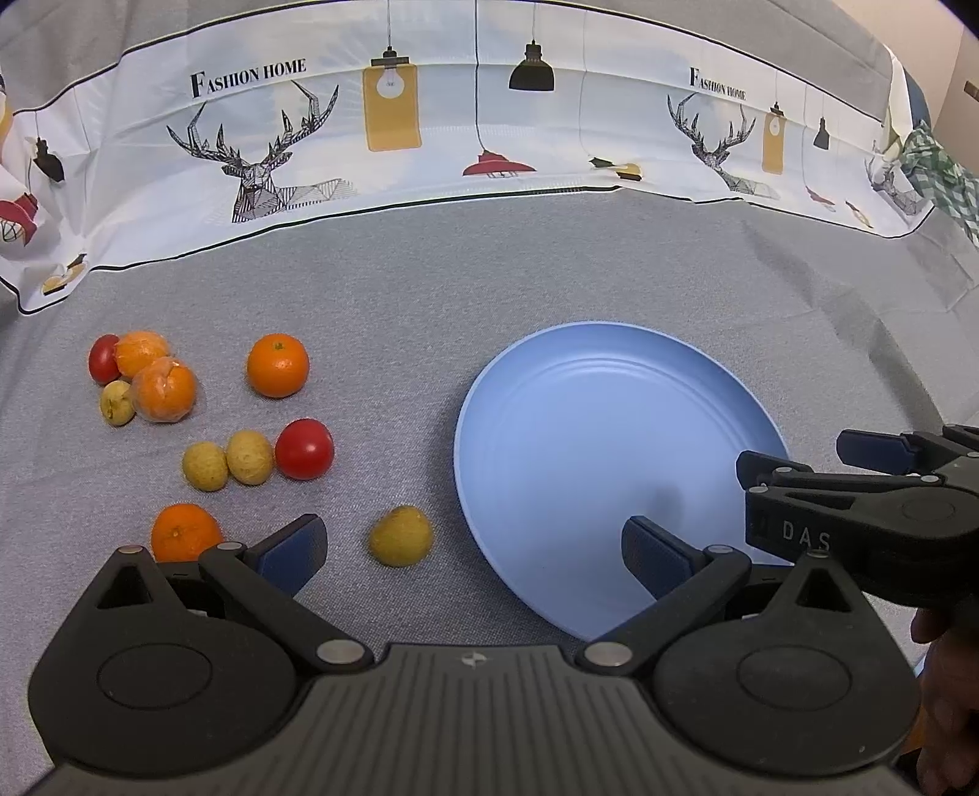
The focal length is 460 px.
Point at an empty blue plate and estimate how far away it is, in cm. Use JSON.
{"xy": [588, 429], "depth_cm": 25.8}
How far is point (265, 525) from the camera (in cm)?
20.9
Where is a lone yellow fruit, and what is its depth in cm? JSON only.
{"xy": [401, 534], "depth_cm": 19.5}
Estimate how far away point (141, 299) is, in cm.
29.0
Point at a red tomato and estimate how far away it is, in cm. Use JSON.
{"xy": [305, 449], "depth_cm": 21.5}
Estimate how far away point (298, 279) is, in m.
0.318
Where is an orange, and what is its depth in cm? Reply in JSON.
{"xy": [184, 531], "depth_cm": 17.3}
